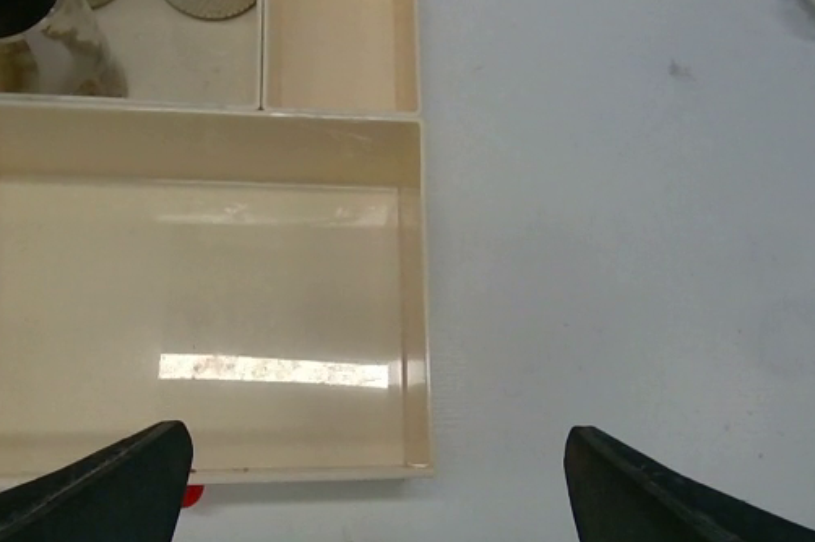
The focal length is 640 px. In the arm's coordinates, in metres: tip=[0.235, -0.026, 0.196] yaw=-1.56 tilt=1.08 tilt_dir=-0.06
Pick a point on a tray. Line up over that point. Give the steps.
Tray: pixel (117, 265)
Spot straight below the gripper: (343, 461)
Offset right in the picture ~ -0.120 m
Offset up in the picture ~ 0.102 m
Picture right, in the arm's axes = (cos(yaw), sin(yaw)) = (cos(-1.56), sin(-1.56)) = (0.011, -1.000)
Picture up, in the arm's axes = (-sin(yaw), cos(yaw)) = (1.000, 0.011)
Move = offset right * picture right + offset up * picture up = -0.120 * (0.011, -1.000) + 0.102 * (1.000, 0.011) = (0.101, 0.121) m
Goal = tip + move = (0.235, -0.026) + (0.101, 0.121) = (0.336, 0.095) m
Distance to move = sqrt(0.101**2 + 0.121**2) = 0.158 m
Lined up already (within 0.02 m)? 0.158 >= 0.02, so no
